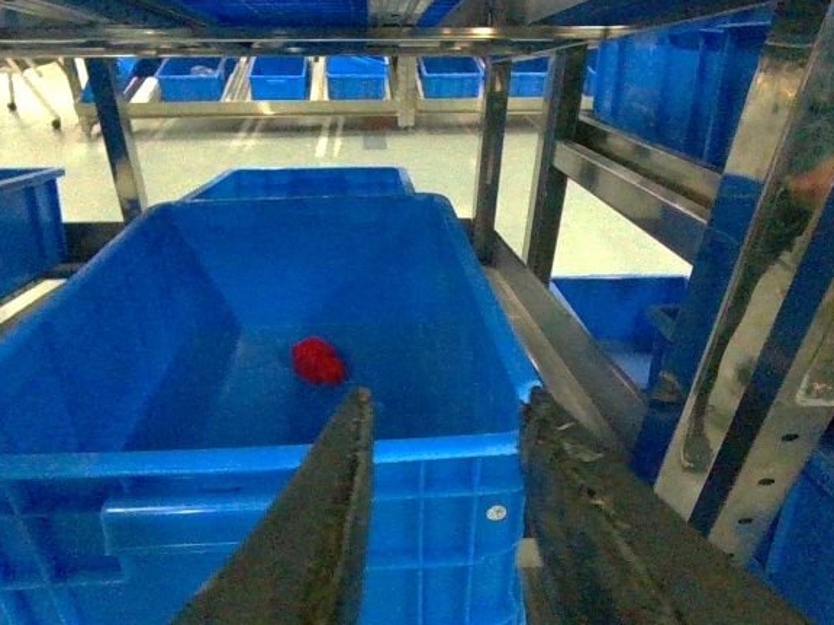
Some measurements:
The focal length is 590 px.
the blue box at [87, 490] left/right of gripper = Left.
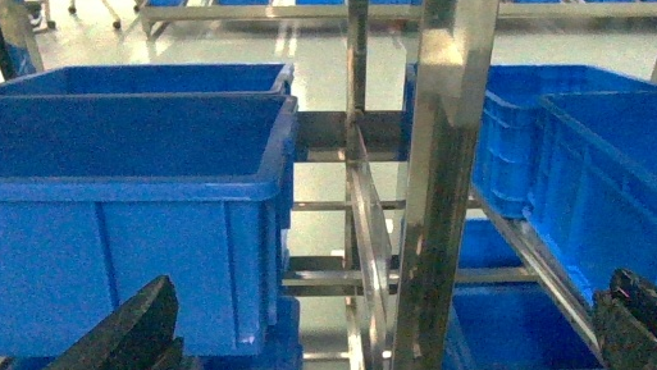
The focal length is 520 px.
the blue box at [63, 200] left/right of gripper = Left.
